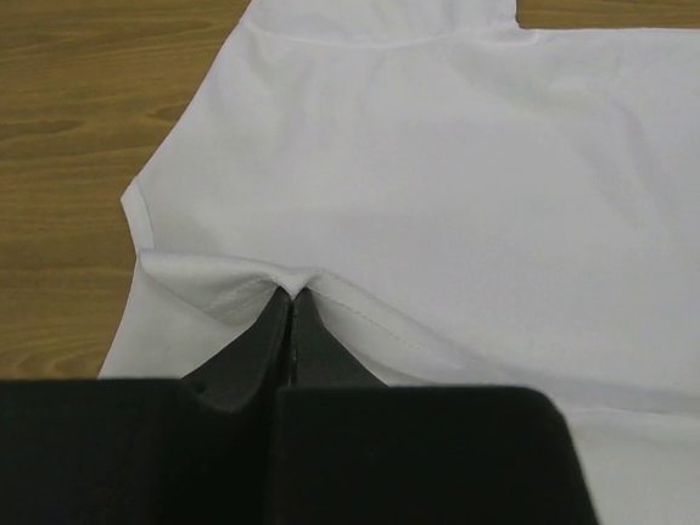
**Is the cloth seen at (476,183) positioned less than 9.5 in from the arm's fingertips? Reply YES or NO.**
YES.

